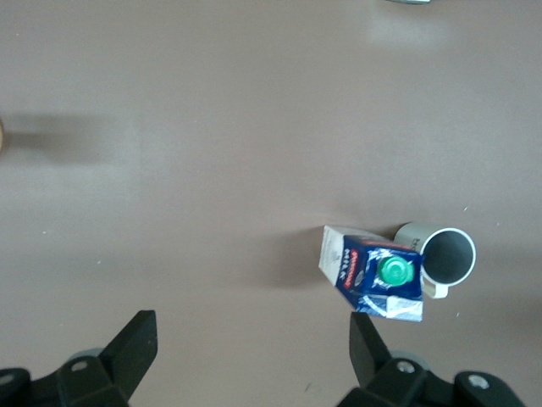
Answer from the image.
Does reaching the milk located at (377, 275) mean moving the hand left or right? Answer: right
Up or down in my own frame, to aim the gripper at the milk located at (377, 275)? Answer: down
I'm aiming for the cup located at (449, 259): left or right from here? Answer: right
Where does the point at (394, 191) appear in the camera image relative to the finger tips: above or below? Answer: above
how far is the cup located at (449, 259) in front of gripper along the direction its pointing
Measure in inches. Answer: 13.4
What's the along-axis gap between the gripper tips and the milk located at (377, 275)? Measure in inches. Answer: 7.4
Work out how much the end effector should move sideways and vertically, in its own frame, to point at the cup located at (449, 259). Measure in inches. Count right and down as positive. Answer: [11.1, 1.9]
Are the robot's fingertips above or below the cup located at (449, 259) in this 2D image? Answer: below
